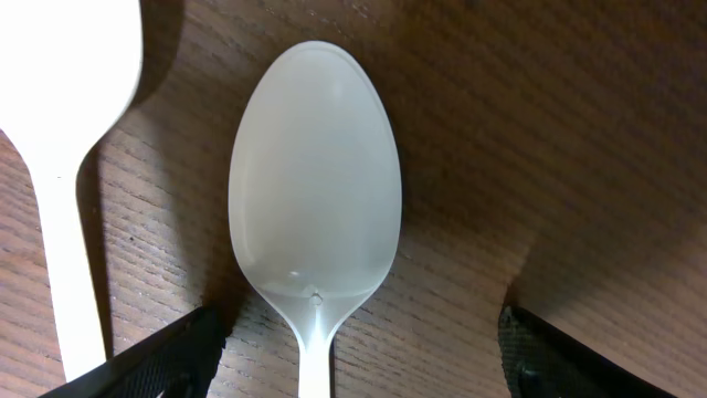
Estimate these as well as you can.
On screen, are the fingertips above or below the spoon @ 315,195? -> below
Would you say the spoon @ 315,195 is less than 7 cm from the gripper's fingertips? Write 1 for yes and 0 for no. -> 1
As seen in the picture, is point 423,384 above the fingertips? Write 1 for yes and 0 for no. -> 0
